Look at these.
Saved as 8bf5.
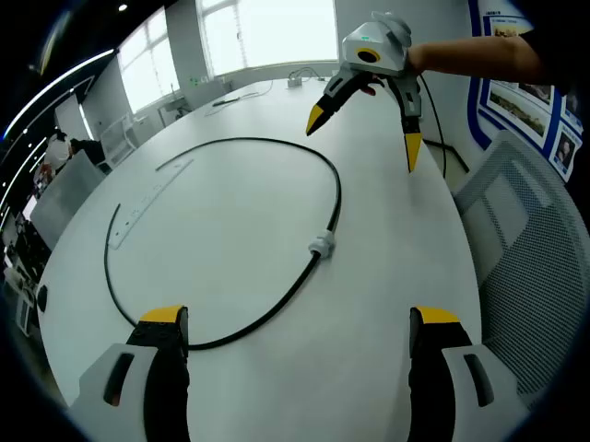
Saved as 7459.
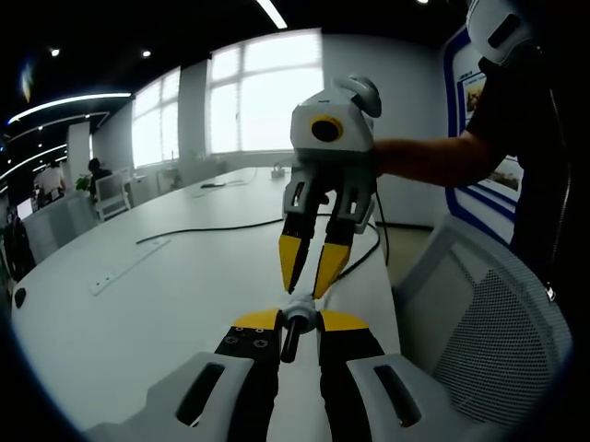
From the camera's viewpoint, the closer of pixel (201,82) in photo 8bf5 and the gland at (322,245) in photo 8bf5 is the gland at (322,245) in photo 8bf5.
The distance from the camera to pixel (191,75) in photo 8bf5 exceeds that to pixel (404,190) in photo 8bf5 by 169.3 cm.
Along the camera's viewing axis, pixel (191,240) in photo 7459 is 48.6 cm out.
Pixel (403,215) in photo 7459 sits 235.6 cm from the camera.
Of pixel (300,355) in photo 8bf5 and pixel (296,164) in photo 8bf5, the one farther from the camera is pixel (296,164) in photo 8bf5.
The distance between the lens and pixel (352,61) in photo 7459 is 171.2 cm.
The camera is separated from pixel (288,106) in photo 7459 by 218.3 cm.
